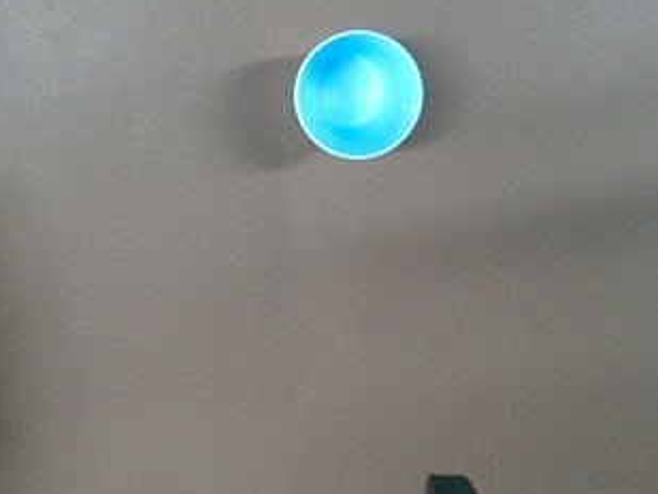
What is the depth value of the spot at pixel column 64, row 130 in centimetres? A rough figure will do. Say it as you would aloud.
Fifty-seven centimetres
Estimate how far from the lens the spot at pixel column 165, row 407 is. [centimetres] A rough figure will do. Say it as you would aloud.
Sixty-two centimetres
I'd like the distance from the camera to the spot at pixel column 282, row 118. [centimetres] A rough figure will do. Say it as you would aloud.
Fifty-eight centimetres
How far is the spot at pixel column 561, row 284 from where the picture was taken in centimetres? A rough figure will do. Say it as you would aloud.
Sixty-two centimetres
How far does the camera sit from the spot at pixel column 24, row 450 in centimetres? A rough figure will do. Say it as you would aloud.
Sixty-two centimetres
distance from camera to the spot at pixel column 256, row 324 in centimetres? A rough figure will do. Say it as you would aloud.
Sixty-one centimetres
